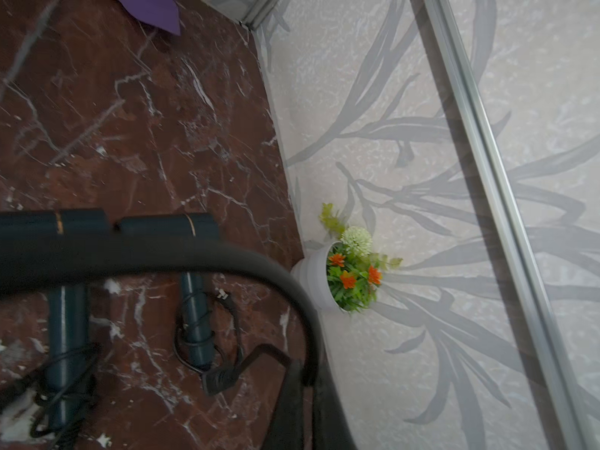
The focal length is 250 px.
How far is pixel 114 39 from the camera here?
0.405 m

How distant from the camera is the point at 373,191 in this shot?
0.517m

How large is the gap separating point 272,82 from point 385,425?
0.801 m

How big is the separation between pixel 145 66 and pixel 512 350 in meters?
0.727

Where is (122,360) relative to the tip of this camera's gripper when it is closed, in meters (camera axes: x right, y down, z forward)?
(-0.218, 0.103, 0.217)

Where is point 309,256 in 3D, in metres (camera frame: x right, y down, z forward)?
(0.020, 0.060, 0.514)

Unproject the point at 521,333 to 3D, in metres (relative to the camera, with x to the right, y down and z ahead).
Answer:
(0.334, 0.152, 0.371)

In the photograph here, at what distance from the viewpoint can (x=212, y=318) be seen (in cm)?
40.2

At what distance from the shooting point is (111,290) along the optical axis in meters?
0.321

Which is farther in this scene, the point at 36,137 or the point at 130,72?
the point at 130,72

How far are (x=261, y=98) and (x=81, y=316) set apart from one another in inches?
21.27

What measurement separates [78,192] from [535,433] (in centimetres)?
70.8

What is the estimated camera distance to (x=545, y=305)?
0.324 metres

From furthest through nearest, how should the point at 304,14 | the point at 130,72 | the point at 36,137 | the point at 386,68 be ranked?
1. the point at 304,14
2. the point at 386,68
3. the point at 130,72
4. the point at 36,137

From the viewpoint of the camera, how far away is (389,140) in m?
0.490

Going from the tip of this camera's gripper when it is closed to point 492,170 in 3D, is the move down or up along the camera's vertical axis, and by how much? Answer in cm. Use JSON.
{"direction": "up", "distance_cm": 12.5}

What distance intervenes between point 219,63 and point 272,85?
159mm

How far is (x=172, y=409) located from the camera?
334 millimetres

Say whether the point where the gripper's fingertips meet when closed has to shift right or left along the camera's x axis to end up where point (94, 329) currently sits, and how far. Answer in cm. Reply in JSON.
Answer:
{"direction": "left", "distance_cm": 24.3}

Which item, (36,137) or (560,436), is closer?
(36,137)

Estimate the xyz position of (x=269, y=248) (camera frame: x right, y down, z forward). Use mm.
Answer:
(-62, 45, 523)

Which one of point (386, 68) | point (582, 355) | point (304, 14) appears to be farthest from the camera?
point (304, 14)

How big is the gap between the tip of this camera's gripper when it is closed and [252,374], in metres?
0.389

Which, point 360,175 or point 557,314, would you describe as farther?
point 360,175

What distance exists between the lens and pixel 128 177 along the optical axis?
14.49 inches

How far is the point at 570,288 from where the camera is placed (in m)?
0.336

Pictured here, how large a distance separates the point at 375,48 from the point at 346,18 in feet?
0.337
